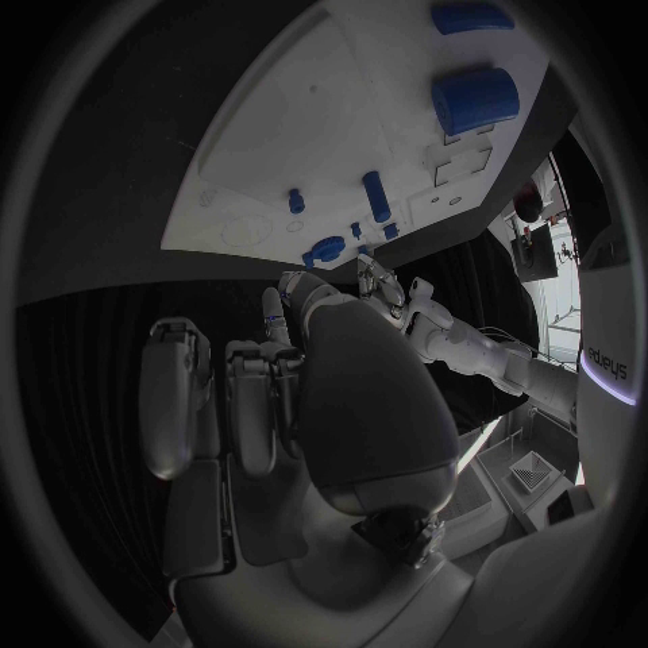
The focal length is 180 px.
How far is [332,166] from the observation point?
0.126 metres

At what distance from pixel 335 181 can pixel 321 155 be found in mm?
34

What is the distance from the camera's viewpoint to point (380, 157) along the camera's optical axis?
0.124 m

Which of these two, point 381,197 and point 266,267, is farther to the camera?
point 266,267

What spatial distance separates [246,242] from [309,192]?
0.375 ft

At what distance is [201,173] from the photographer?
0.294ft

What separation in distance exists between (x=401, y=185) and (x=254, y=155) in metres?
0.182

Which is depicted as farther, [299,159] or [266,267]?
[266,267]

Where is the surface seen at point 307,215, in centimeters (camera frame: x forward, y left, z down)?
(18.6, 1.3, -9.6)

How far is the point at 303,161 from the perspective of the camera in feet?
0.371

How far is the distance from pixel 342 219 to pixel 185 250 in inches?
8.35

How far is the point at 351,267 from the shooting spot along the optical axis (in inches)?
22.39

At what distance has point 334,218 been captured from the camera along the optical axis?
9.24 inches

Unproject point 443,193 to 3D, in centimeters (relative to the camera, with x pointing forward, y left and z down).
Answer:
(20.3, -18.3, -15.3)

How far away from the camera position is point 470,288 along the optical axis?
115.9 centimetres

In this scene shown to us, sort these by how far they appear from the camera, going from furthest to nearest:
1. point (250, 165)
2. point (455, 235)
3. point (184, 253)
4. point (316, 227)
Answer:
point (455, 235)
point (316, 227)
point (184, 253)
point (250, 165)

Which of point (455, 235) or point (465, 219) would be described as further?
point (455, 235)

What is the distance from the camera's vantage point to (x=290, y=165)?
0.373ft

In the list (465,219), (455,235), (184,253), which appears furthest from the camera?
(455,235)

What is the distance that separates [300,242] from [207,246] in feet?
0.458

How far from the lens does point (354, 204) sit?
0.186 meters

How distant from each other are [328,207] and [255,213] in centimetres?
7.9

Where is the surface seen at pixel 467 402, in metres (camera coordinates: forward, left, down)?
(0.979, -1.055, 0.449)
